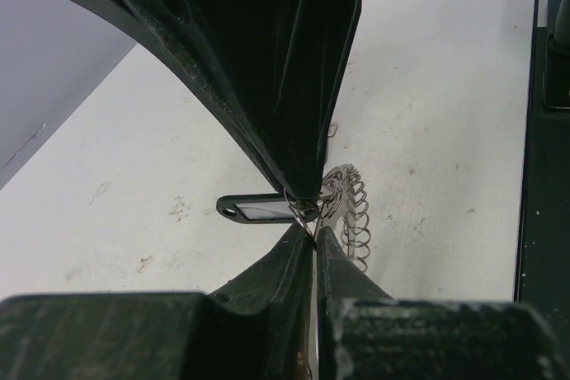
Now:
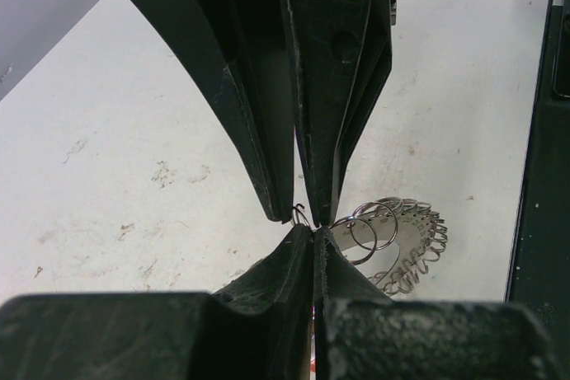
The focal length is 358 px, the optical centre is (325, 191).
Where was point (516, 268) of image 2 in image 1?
[522, 275]
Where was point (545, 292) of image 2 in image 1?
[553, 297]
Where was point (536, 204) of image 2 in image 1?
[537, 212]
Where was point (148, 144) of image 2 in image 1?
[165, 182]
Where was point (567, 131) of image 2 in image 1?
[561, 140]
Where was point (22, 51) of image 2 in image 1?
[55, 108]
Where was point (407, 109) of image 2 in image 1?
[406, 132]
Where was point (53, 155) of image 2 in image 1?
[79, 198]
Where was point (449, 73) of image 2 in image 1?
[444, 96]
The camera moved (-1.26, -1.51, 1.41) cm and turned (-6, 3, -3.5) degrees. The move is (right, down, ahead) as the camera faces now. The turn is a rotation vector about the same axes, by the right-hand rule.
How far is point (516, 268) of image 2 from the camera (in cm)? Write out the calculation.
Match in image 1: (522, 275)
Lens distortion: small
Corrected for the turn = (522, 275) rotated by (6, -3, 3.5) degrees = (491, 245)
Shift in x = 491 - 516 = -25 px
Pixels from centre = 491 - 325 = 166 px
Depth = (focal length * move right - pixels from centre * move ahead) / shift = (358 * (-1.26) - 166 * 1.41) / (-25) = (-451.08 - 234.06) / (-25) = -685.14 / (-25) = 27.4 cm
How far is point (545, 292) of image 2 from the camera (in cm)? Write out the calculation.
Match in image 1: (553, 297)
Lens distortion: small
Corrected for the turn = (553, 297) rotated by (6, -3, 3.5) degrees = (517, 267)
Shift in x = 517 - 545 = -28 px
Pixels from centre = 517 - 325 = 192 px
Depth = (focal length * move right - pixels from centre * move ahead) / shift = (358 * (-1.26) - 192 * 1.41) / (-28) = (-451.08 - 270.72) / (-28) = -721.8 / (-28) = 25.8 cm
